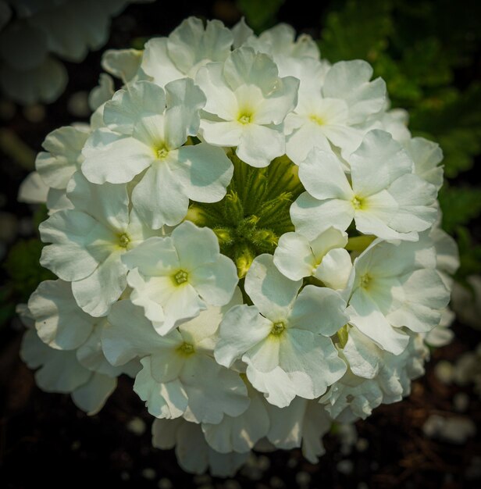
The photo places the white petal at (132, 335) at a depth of 13.5 centimeters.
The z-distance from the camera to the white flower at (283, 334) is 13.4 centimeters.
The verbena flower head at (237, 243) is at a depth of 14.2 centimeters.
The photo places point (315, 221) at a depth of 13.4 centimeters.
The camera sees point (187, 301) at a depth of 12.8 centimeters.
